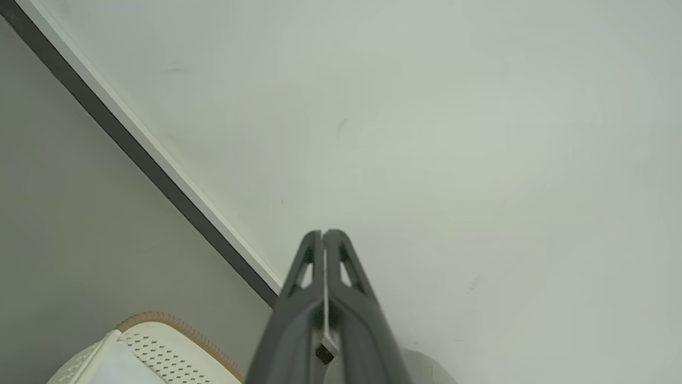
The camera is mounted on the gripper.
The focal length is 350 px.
Give me the depth of the spot at pixel [402, 49]. Measure in centimetres.
Answer: about 51.3 cm
Which has the lower depth value, the white wall at [504, 118] or the spot at pixel [42, 251]?
Answer: the spot at pixel [42, 251]
Could you tell me how far apart the white wall at [504, 118] and the spot at pixel [42, 251] really are? Measure in centimetres.
Answer: about 69.2 cm
